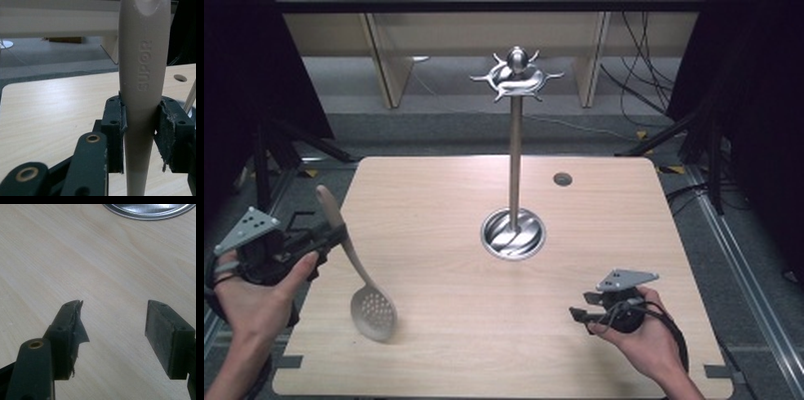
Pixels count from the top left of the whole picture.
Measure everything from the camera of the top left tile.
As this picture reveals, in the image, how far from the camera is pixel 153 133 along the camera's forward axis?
0.11 meters

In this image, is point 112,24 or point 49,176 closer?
point 49,176

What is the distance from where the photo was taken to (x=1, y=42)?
206.2cm

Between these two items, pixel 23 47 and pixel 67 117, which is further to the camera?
pixel 23 47

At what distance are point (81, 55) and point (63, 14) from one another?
0.61 m

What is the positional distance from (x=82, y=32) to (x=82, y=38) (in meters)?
0.82

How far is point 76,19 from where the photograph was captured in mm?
1556

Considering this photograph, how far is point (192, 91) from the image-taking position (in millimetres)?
392

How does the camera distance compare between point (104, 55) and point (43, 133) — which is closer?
point (43, 133)

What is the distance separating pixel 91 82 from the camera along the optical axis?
0.54 meters

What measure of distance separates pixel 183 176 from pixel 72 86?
364 millimetres

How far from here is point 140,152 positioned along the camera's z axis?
4.53 inches

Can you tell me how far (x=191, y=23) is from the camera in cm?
123.7

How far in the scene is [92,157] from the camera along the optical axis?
6.1 centimetres

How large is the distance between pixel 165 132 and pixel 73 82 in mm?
471

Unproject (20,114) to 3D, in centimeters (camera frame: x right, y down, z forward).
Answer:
(-17.1, 3.8, 43.0)

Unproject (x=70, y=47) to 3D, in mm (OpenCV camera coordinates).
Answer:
(-320, -607, 2217)

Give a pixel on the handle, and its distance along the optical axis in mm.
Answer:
(140, 101), 91 mm
